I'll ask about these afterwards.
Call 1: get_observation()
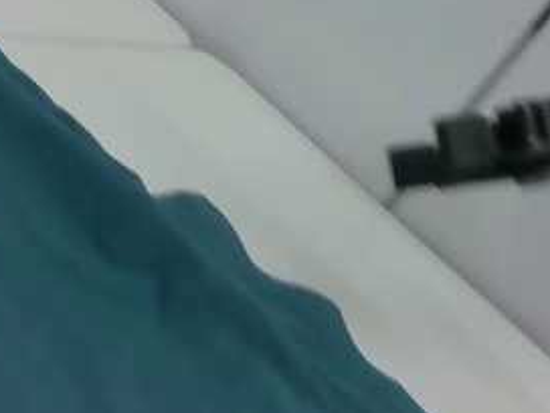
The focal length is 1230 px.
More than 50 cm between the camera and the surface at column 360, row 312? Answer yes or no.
Yes.
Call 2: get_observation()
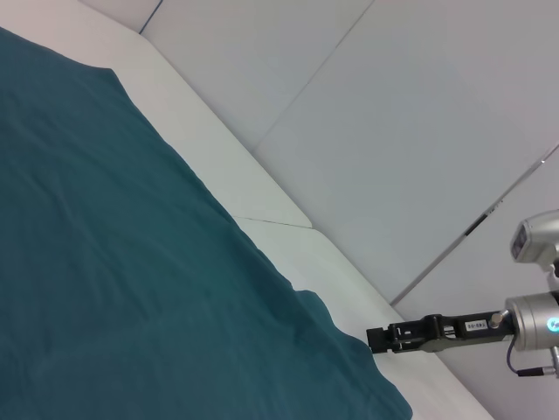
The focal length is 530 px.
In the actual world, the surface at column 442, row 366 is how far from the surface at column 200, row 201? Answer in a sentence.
The 3D distance between the surface at column 442, row 366 and the surface at column 200, row 201 comes to 43.7 cm.
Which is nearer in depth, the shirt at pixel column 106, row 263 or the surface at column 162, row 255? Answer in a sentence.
Out of the shirt at pixel column 106, row 263 and the surface at column 162, row 255, closest to the camera is the shirt at pixel column 106, row 263.
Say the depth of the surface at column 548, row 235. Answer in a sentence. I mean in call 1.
The surface at column 548, row 235 has a depth from the camera of 81.3 cm.
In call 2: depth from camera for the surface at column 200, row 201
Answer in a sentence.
The range from the camera to the surface at column 200, row 201 is 62.0 cm.
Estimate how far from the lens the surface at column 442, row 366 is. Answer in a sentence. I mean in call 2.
The surface at column 442, row 366 sits 78.0 cm from the camera.
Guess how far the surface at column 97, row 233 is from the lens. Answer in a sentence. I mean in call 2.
The z-distance from the camera to the surface at column 97, row 233 is 43.0 cm.
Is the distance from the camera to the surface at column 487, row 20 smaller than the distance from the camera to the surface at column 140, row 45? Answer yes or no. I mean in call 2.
Yes.
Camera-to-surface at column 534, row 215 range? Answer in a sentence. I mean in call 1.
The camera is separated from the surface at column 534, row 215 by 81.4 cm.
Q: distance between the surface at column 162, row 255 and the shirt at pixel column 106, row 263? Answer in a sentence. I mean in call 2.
The surface at column 162, row 255 and the shirt at pixel column 106, row 263 are 6.9 cm apart.
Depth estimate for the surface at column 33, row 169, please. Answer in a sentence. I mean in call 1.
The surface at column 33, row 169 is at a depth of 54.0 cm.
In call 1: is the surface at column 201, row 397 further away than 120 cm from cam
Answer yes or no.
No.
